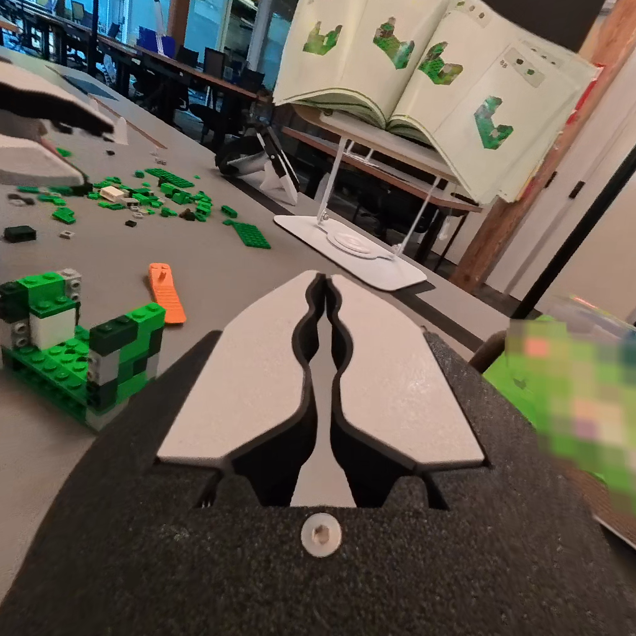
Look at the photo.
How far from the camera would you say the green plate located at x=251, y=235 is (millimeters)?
423
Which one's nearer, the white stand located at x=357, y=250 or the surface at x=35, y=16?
white stand located at x=357, y=250
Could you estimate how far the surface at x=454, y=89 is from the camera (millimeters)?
367
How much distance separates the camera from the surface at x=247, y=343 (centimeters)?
9.2
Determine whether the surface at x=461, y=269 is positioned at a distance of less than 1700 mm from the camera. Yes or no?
no
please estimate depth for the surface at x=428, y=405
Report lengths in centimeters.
7.5
